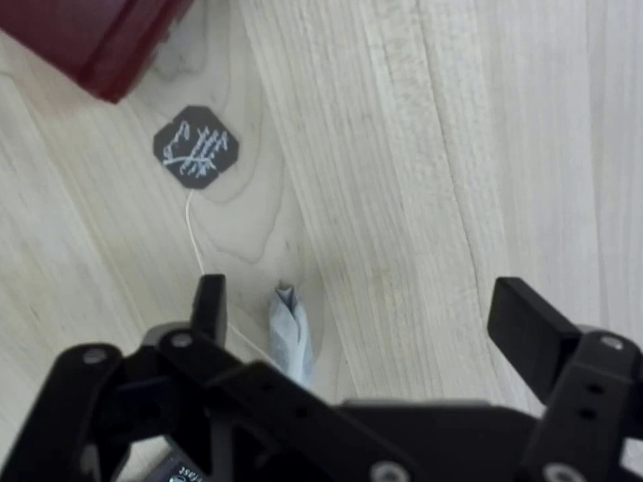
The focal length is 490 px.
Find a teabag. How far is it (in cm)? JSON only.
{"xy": [293, 337], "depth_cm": 22.5}
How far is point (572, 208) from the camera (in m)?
0.22
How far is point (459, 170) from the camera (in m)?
0.20
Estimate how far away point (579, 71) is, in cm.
19.5
